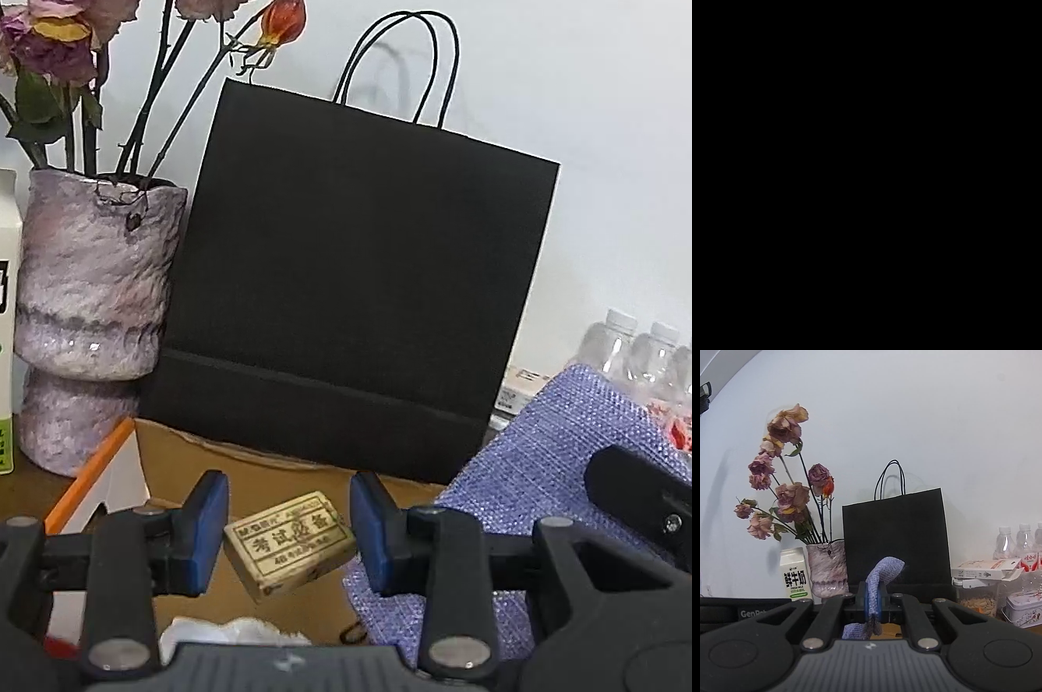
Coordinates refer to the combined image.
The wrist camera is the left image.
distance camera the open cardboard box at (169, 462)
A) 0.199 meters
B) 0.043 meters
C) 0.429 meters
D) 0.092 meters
C)
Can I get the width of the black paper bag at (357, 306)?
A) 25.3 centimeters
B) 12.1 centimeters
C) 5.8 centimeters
A)
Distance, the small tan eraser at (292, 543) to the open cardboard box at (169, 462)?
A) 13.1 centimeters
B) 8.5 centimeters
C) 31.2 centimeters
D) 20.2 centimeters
C)
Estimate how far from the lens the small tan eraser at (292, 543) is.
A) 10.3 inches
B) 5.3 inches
B)
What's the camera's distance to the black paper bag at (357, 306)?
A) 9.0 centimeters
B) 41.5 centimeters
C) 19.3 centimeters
B)
